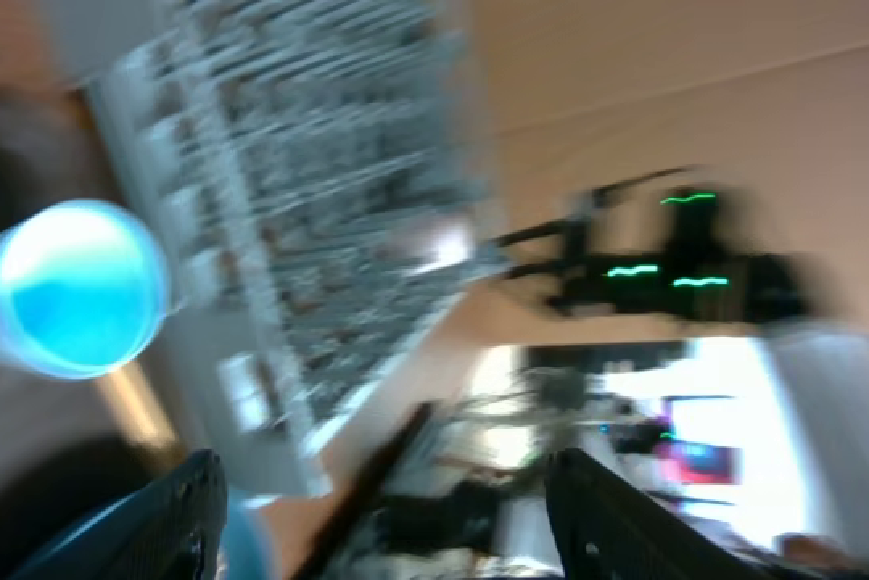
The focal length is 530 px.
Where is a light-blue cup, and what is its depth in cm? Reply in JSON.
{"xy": [50, 300], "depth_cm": 27.1}
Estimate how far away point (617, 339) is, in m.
0.944
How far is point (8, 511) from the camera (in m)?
0.274
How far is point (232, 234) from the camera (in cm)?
31.5
